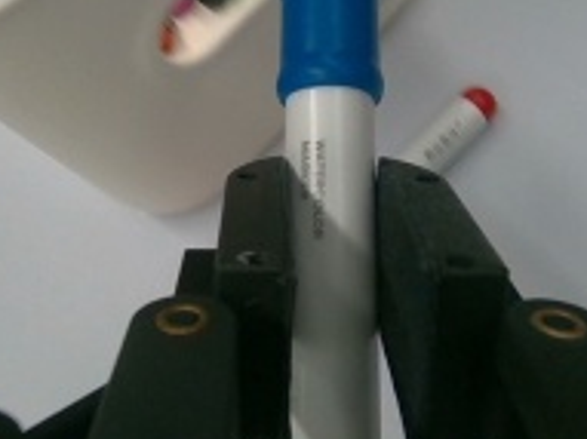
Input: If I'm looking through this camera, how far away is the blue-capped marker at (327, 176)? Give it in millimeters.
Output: Roughly 97 millimetres
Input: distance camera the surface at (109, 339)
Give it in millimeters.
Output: Roughly 254 millimetres
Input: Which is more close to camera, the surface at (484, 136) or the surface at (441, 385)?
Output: The surface at (441, 385)
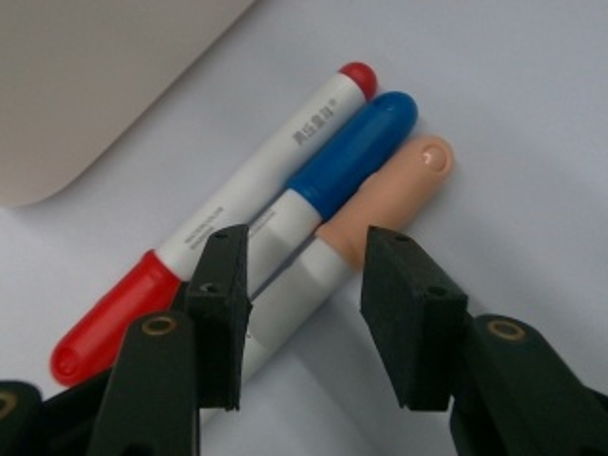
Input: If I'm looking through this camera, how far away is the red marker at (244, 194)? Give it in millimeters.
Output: Roughly 123 millimetres
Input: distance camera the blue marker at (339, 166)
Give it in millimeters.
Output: Roughly 123 millimetres
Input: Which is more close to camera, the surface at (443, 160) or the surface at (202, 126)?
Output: The surface at (443, 160)
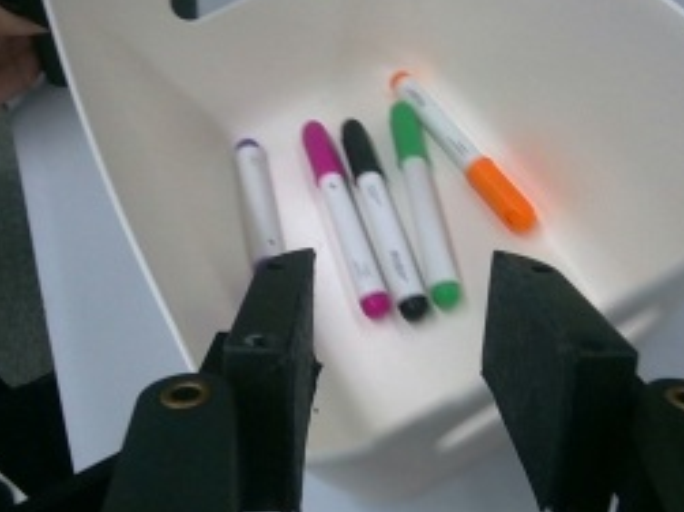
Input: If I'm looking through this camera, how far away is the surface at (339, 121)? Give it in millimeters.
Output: Roughly 361 millimetres
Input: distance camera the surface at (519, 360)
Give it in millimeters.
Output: Roughly 89 millimetres
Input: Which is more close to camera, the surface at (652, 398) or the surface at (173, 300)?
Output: The surface at (652, 398)
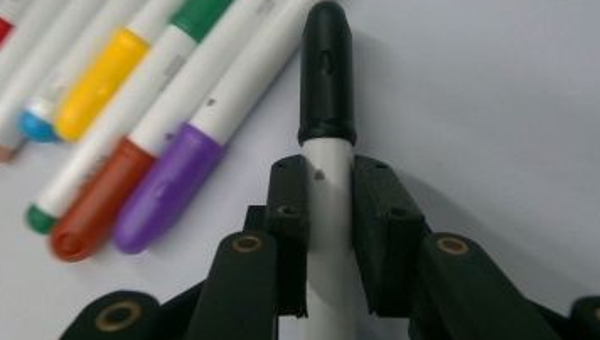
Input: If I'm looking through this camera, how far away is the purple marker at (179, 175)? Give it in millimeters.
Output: Roughly 119 millimetres
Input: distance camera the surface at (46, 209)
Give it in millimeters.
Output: Roughly 125 millimetres
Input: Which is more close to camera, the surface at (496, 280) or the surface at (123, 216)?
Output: The surface at (496, 280)
